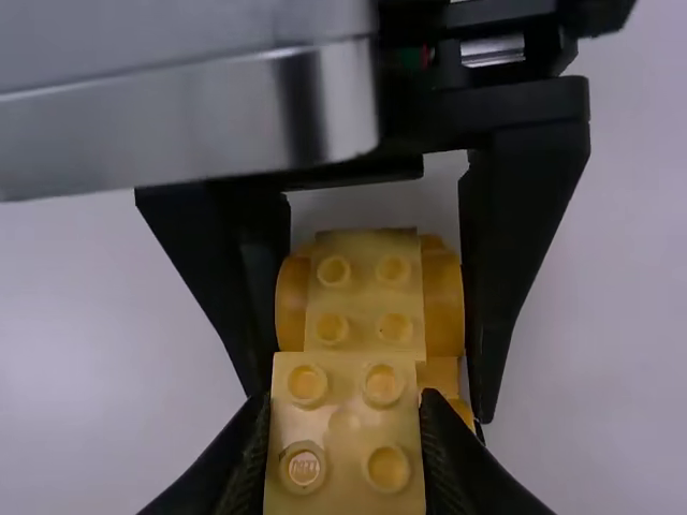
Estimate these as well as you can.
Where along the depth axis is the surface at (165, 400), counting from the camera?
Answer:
approximately 14.7 centimetres
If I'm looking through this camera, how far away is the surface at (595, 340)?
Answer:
approximately 13.7 centimetres
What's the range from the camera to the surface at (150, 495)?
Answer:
approximately 13.4 centimetres
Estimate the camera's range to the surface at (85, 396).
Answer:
approximately 15.2 centimetres
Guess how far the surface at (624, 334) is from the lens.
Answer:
approximately 13.7 centimetres
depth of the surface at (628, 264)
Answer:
approximately 14.7 centimetres
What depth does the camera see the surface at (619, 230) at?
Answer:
approximately 15.4 centimetres
